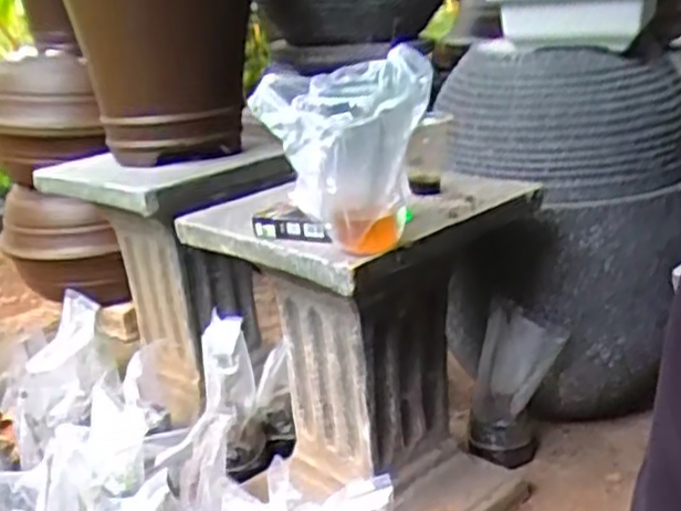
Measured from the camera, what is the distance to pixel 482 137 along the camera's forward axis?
3.741 ft

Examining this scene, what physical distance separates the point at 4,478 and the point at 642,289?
88.6 cm

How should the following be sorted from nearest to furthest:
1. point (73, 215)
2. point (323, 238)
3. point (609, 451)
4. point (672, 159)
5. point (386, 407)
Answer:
point (323, 238)
point (386, 407)
point (672, 159)
point (609, 451)
point (73, 215)

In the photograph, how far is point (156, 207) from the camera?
1116 mm

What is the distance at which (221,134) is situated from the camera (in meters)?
1.285

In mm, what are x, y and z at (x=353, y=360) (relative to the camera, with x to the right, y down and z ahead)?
(15, 124, 920)

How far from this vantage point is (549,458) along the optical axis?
47.40 inches

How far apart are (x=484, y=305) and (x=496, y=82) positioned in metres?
0.339

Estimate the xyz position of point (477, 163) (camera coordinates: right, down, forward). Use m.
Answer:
(0.202, -0.136, 1.147)

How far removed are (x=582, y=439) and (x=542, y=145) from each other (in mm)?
493

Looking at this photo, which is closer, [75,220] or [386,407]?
[386,407]

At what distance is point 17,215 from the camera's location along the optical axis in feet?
5.556

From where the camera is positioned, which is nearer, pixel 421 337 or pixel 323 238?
pixel 323 238

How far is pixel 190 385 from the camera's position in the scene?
1.289 meters

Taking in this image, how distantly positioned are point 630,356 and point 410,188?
45.9cm

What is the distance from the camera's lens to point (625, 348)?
3.812ft

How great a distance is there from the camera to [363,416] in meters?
0.957

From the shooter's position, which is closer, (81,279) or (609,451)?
(609,451)

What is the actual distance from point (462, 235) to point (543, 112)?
1.011 feet

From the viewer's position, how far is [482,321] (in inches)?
48.39

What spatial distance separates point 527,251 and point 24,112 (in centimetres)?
111.9

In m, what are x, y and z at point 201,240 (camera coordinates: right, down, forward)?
(-0.167, -0.018, 0.939)

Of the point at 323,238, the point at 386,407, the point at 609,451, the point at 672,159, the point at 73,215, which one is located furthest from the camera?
the point at 73,215
